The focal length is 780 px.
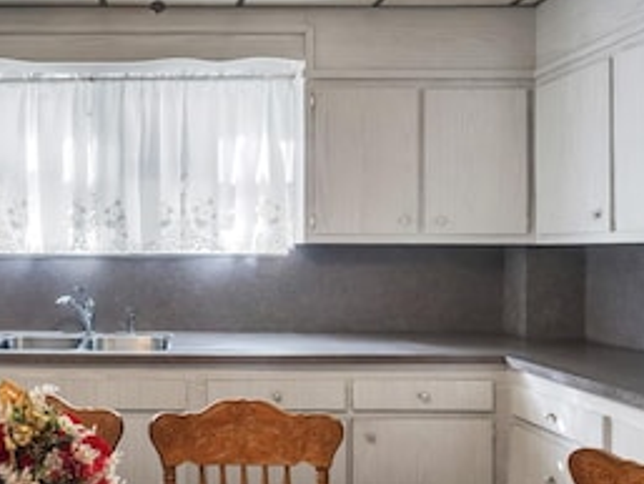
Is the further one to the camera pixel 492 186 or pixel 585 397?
pixel 492 186

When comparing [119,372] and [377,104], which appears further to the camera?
[377,104]

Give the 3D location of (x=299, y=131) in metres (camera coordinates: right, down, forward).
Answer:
(-0.13, -0.51, 3.74)

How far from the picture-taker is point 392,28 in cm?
364

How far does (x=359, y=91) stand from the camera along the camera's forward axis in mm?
3601

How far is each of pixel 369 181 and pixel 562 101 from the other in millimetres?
816

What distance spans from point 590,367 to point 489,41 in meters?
1.51

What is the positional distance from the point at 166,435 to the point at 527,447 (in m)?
1.75

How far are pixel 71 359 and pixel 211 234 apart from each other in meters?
0.97

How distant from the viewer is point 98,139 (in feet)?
11.6

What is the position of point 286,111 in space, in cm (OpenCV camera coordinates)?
(-18, -61, 374)

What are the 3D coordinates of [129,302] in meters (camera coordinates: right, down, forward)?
(-0.92, 0.29, 3.64)

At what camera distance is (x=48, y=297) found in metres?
3.56

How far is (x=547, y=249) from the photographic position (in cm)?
392

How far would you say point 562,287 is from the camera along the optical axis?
3.94 metres

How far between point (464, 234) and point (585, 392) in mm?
1057

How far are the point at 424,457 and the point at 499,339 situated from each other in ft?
2.73

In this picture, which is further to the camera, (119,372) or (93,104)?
(93,104)

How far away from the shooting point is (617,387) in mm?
2613

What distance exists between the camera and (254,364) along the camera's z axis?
3084 millimetres

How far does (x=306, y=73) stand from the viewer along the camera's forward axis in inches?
140
